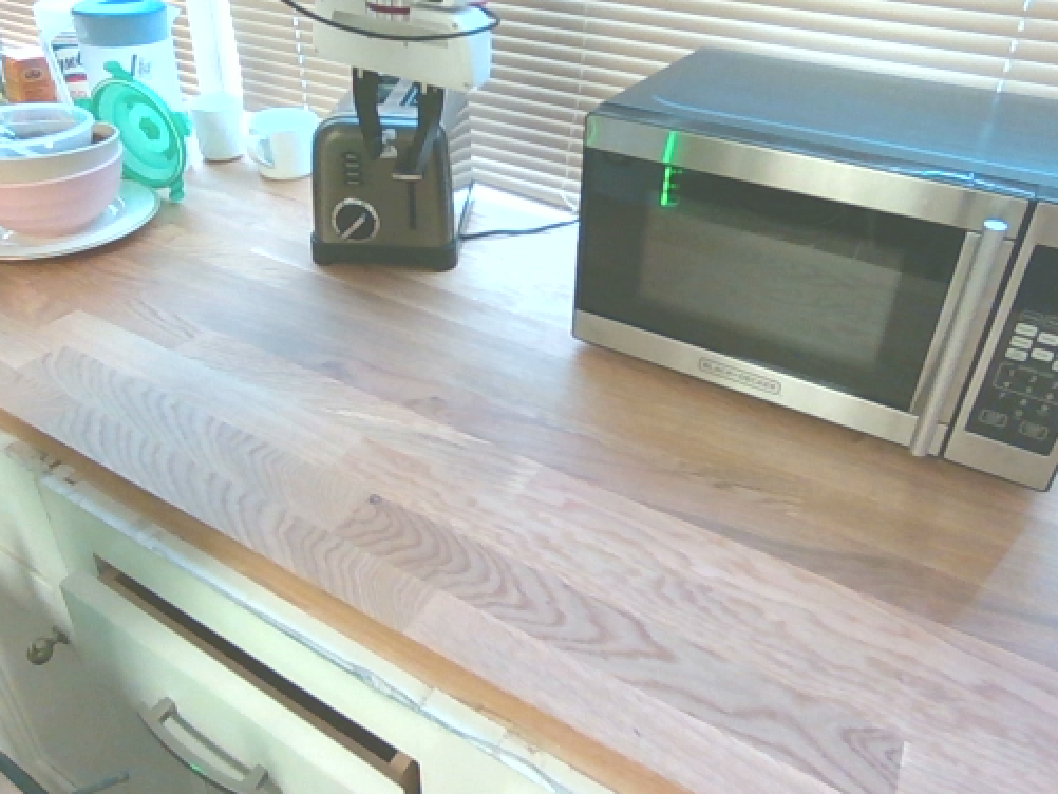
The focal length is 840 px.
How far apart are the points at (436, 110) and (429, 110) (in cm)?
0.7
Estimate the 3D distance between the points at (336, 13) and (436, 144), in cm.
16.1
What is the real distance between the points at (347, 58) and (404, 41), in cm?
7.8
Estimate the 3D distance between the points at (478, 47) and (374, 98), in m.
0.147
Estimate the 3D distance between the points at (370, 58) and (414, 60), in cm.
5.5
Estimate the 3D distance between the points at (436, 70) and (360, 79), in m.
0.104
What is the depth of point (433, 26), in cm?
78.7
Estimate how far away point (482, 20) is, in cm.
77.6
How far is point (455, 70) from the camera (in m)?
0.791
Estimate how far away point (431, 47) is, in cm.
79.5
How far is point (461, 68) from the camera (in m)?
0.786
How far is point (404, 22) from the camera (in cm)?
80.2
